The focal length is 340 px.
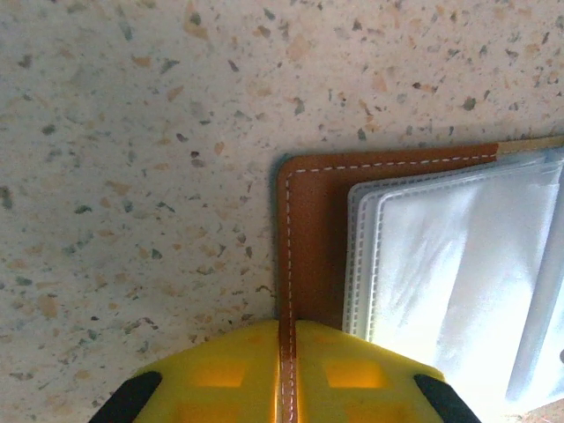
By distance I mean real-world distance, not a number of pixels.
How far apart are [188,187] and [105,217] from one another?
18 millimetres

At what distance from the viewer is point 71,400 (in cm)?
8.1

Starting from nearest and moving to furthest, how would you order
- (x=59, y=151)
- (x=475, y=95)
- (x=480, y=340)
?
(x=59, y=151)
(x=475, y=95)
(x=480, y=340)

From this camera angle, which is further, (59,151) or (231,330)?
(231,330)

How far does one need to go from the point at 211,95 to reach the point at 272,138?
0.60 inches

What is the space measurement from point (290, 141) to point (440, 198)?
3.9 centimetres

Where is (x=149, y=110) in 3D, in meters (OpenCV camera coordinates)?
(-0.025, -0.019, 0.065)

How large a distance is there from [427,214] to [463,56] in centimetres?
3.9

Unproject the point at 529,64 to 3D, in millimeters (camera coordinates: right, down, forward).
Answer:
(64, -38, 88)

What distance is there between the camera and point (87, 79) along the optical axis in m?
0.060

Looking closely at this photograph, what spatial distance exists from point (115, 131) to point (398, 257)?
69mm

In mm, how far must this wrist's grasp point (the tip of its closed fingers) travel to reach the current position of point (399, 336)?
32

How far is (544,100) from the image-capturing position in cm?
9.3

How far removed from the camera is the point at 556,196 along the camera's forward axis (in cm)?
9.9

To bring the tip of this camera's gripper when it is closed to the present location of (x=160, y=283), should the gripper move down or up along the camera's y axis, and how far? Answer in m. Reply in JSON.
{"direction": "up", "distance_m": 0.018}

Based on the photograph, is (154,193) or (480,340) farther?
(480,340)

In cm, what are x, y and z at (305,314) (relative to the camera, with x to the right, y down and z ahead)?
(0.6, 2.7, 9.1)

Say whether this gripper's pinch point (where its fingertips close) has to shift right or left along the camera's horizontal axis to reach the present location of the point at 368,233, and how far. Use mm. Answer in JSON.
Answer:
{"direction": "right", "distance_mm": 19}

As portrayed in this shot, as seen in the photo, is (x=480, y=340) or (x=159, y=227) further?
(x=480, y=340)

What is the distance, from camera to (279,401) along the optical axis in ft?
0.326

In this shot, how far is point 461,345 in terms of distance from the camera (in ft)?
0.354

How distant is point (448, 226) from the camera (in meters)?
0.087

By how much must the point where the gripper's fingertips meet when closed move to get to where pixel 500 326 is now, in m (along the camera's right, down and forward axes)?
(0.071, 0.004, 0.020)

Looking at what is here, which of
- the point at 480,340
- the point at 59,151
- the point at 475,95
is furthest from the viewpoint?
the point at 480,340

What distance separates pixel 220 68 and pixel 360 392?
64 millimetres

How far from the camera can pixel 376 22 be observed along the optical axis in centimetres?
7.2

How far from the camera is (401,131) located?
0.083 m
